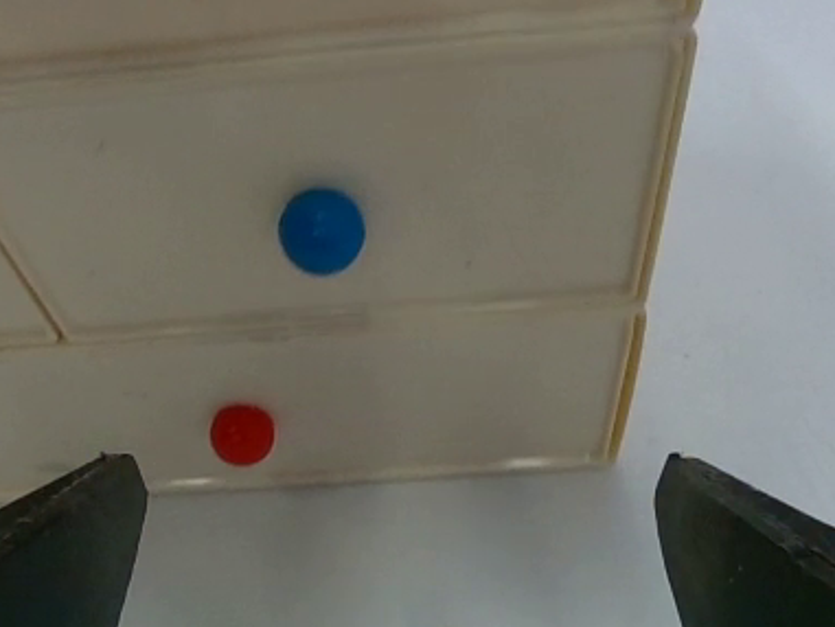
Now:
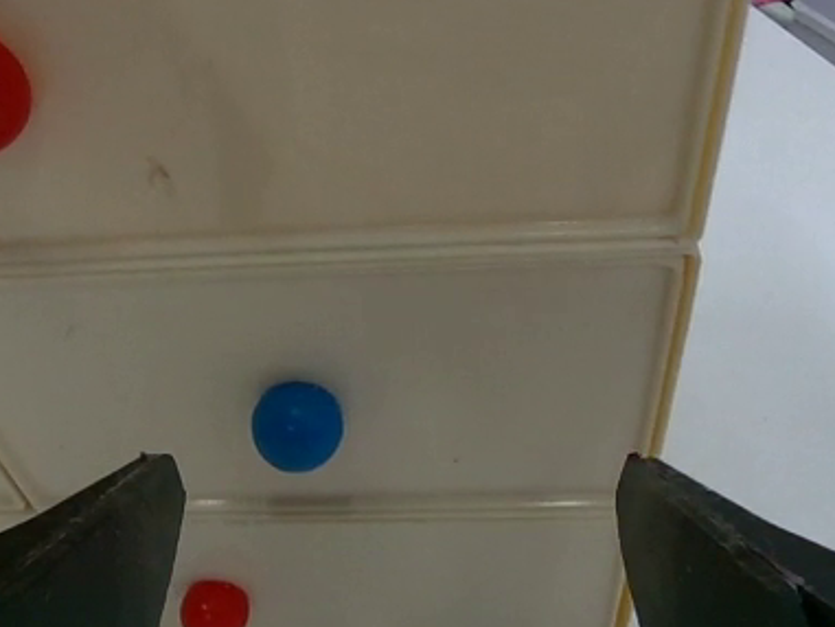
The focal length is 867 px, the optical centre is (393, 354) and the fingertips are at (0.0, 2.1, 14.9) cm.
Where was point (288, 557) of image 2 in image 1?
[312, 373]
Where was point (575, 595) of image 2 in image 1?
[578, 393]
